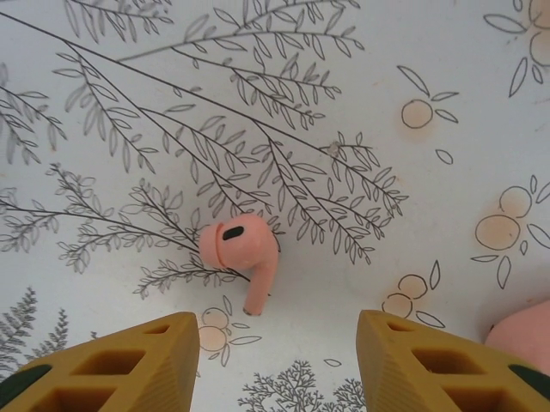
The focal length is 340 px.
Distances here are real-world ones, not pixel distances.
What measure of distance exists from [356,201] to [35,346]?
12.0cm

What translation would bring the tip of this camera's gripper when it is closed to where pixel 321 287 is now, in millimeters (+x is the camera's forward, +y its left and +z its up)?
(13, -14, 8)

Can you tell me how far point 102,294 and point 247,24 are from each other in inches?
3.75

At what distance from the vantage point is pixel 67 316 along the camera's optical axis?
11.4 centimetres

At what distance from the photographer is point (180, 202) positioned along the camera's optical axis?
103mm

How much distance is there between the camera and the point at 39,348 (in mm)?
117

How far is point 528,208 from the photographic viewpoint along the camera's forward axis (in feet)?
0.321

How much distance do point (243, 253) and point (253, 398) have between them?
0.188 feet

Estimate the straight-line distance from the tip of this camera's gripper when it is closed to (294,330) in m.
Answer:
0.019

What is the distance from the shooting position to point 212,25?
9.2 centimetres

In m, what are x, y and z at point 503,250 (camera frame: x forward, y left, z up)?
(0.101, -0.068, -0.014)

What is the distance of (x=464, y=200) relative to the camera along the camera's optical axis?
0.099m

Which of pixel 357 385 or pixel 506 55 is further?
pixel 357 385

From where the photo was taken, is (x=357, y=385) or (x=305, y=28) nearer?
(x=305, y=28)

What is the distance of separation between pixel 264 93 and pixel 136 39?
39mm

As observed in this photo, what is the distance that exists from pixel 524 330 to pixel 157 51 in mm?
128

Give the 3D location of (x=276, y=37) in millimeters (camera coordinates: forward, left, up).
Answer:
(92, 0, 46)

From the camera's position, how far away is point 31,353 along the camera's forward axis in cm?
11.8

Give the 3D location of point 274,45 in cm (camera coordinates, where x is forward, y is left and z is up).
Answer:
(9.2, 0.0, 4.4)

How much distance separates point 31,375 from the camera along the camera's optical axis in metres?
0.061

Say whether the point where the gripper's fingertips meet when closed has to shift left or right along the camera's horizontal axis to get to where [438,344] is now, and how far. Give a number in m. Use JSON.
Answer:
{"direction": "right", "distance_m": 0.034}

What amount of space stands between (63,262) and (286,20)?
0.101 metres

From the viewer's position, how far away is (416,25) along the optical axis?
0.089 metres

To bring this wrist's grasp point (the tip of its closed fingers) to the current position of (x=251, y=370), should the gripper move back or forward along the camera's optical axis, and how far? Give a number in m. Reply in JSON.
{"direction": "forward", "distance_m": 0.021}
